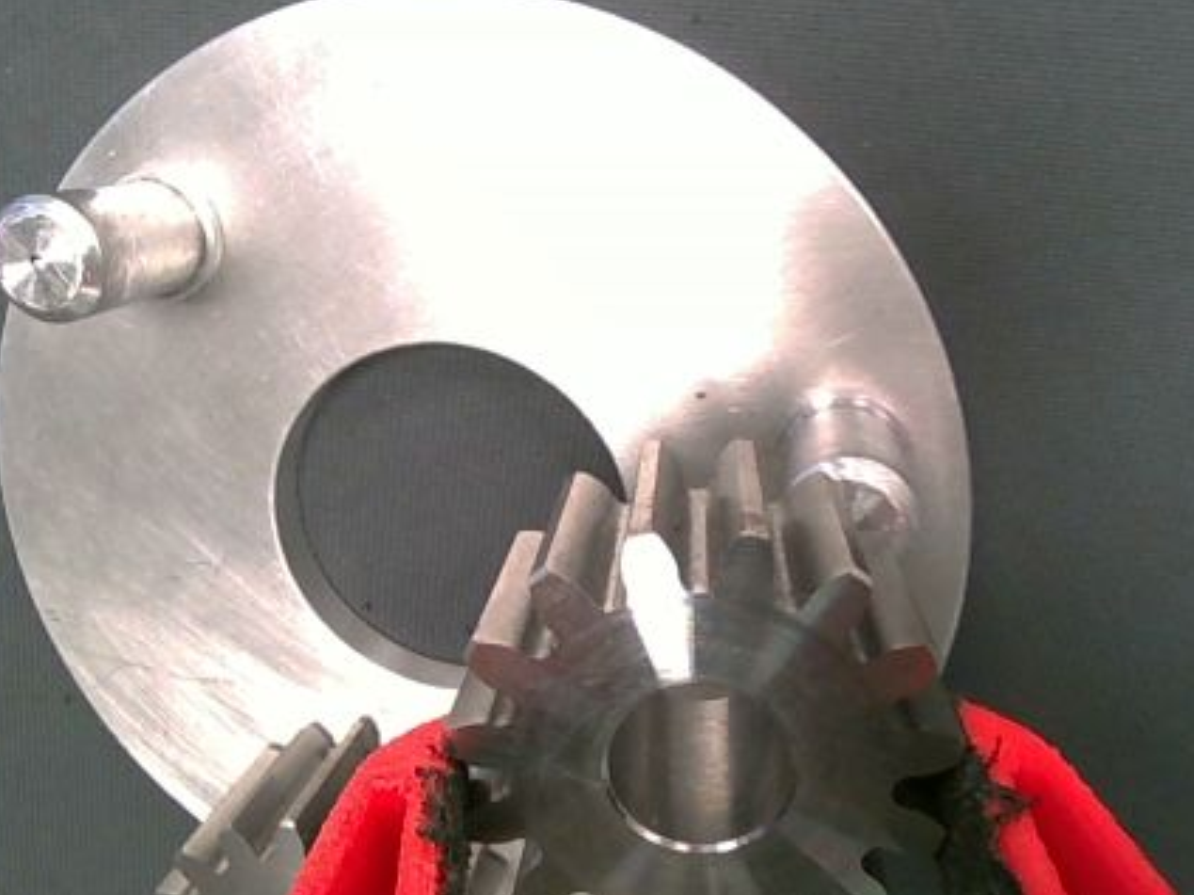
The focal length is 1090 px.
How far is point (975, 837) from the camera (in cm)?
8.0
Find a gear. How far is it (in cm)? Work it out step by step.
Pixel: (695, 710)
Edge pixels: (480, 781), (925, 633)
Apparent span = sqrt((925 - 480)^2 + (781 - 633)^2) = 469 px
True span ≈ 3.7 cm
Distance = focal length * true span / apparent span = 1090 * 3.7 / 469 = 8.6 cm
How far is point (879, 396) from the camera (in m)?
0.14
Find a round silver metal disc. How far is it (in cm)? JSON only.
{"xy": [520, 179], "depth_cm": 13.4}
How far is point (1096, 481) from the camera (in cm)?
14.0
